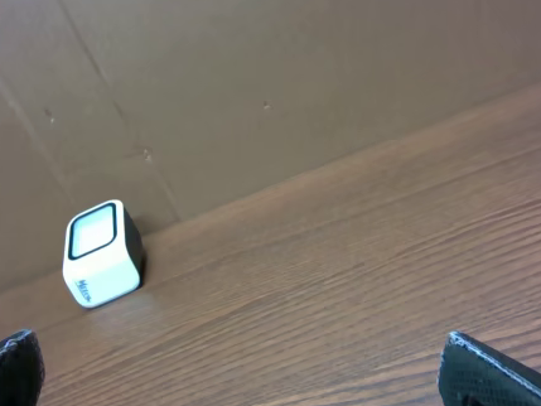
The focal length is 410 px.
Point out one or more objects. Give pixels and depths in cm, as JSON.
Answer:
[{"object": "scanner", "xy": [102, 255], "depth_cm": 50.0}]

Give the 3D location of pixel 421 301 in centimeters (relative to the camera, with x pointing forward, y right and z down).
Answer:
(33.8, 12.1, 8.0)

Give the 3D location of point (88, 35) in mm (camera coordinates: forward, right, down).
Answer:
(532, -245, -226)

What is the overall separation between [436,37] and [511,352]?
17.42 inches

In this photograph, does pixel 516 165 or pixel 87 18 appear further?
pixel 87 18

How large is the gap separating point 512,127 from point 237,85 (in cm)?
35.5

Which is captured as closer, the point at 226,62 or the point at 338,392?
the point at 338,392

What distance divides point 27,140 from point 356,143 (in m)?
0.496

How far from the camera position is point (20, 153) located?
59.4 cm

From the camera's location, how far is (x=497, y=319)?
0.300 metres

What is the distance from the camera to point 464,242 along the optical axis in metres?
0.379

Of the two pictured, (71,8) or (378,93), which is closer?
(71,8)

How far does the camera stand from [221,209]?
24.98 inches

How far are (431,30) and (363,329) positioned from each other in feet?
1.413

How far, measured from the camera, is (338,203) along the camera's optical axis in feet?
1.710

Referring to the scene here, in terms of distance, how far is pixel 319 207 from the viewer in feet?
1.737

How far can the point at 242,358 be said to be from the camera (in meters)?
0.352

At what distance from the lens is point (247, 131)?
60.7 cm
